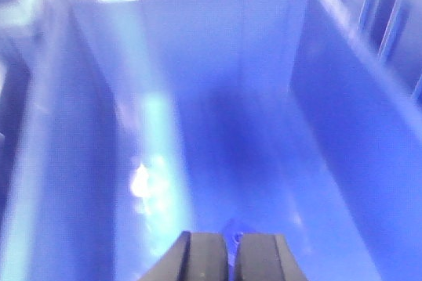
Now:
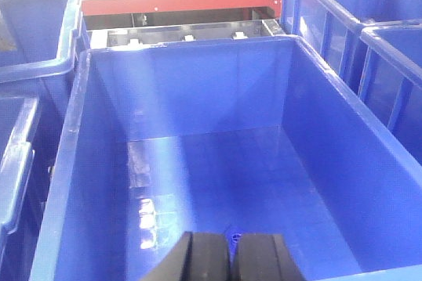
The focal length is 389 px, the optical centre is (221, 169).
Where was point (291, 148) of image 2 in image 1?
[300, 117]
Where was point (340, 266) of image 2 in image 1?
[354, 261]
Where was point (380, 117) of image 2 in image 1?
[404, 81]
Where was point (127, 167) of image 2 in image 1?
[116, 138]
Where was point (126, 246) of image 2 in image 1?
[115, 233]
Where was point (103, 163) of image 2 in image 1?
[87, 138]
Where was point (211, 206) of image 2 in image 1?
[210, 186]
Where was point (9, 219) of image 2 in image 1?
out of view
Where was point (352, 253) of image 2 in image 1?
[367, 245]
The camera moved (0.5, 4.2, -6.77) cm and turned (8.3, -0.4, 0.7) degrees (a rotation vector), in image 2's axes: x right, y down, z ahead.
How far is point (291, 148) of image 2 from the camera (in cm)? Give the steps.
In image 1: (300, 117)
Lens distortion: small
Corrected for the turn = (300, 117) rotated by (-8.3, 0.4, -0.7) degrees = (302, 173)
Parallax in y = 173 - 148 = 25 px
Pixels from centre = 173 - 169 = 4 px
Depth = (focal length * move down - pixels from centre * move ahead) / parallax = (389 * 4.2 - 4 * (-6.77)) / 25 = (1633.8 - (-27.08)) / 25 = 1660.88 / 25 = 66.4 cm
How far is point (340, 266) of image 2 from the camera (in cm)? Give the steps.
In image 1: (354, 261)
Lens distortion: small
Corrected for the turn = (354, 261) rotated by (-8.3, 0.4, -0.7) degrees = (365, 322)
Parallax in y = 322 - 266 = 56 px
Pixels from centre = 322 - 169 = 153 px
Depth = (focal length * move down - pixels from centre * move ahead) / parallax = (389 * 4.2 - 153 * (-6.77)) / 56 = (1633.8 - (-1035.81)) / 56 = 2669.61 / 56 = 47.7 cm
